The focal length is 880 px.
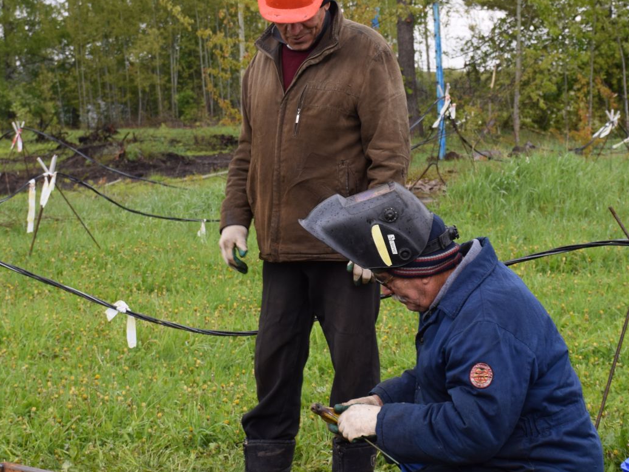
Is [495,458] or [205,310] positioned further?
[205,310]

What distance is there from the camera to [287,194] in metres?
3.63

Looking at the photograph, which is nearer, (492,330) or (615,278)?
(492,330)

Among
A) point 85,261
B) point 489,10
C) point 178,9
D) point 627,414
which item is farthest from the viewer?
point 489,10

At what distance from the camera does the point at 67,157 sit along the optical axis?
20.9m

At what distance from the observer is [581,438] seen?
276cm

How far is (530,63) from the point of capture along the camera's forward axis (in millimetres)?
18944

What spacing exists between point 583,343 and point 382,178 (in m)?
2.85

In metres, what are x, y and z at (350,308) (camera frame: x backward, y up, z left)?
(-3.58, -0.29, -0.15)

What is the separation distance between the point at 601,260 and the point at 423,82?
923 inches

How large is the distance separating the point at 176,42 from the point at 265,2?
119ft

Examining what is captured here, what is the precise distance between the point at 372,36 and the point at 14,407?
2974 millimetres

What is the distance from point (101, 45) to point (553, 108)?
901 inches

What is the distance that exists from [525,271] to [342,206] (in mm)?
5192

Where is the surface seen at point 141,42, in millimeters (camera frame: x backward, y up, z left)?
(-35734, 7870, 7043)

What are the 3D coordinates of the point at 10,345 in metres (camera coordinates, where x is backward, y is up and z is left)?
(-6.12, -0.74, 2.07)

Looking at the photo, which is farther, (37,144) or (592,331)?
(37,144)

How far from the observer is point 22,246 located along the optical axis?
9190mm

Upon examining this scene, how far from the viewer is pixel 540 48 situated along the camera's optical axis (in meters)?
21.3

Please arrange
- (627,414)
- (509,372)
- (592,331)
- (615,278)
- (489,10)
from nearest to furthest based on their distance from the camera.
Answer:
(509,372)
(627,414)
(592,331)
(615,278)
(489,10)

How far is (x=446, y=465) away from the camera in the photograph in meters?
2.97

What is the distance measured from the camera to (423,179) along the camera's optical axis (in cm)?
1156

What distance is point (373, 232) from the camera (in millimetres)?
2659
